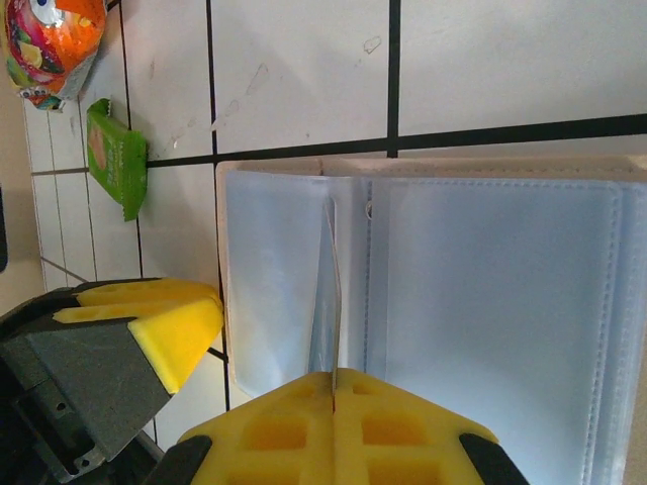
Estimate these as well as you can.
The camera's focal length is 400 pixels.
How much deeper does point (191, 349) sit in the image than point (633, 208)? roughly 9.0 centimeters
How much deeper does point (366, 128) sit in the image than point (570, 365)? roughly 3.8 centimeters
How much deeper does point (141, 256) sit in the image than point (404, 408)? roughly 19.4 centimeters
